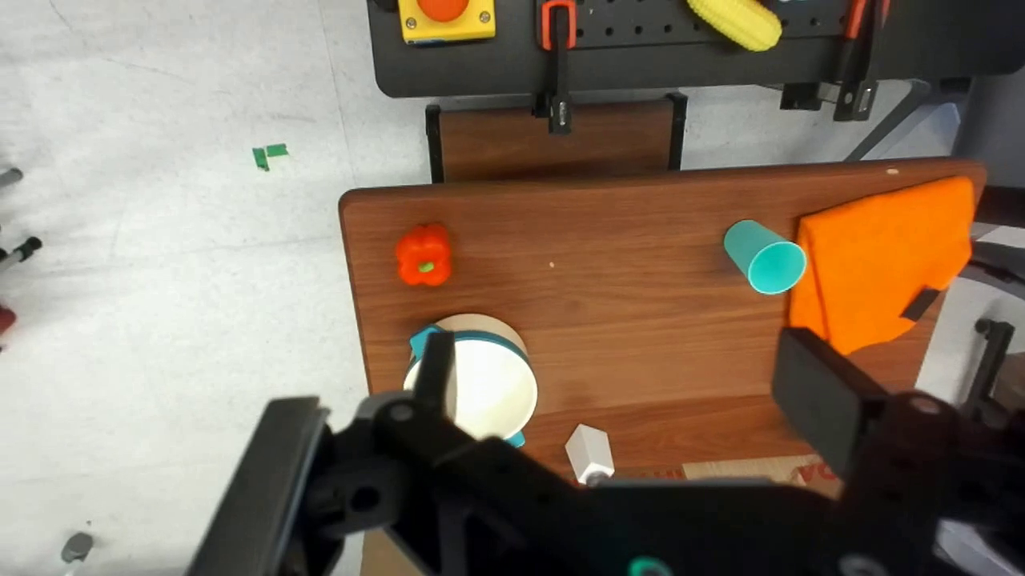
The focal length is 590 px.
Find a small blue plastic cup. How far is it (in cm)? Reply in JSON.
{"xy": [766, 258], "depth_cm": 51.6}
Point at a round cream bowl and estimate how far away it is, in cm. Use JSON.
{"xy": [493, 386], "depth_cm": 57.7}
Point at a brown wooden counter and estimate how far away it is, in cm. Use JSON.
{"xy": [633, 312], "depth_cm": 61.0}
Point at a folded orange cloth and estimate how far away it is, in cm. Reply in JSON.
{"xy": [885, 256], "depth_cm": 60.2}
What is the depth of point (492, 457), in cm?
9.4
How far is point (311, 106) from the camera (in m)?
1.207
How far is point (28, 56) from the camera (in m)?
1.115
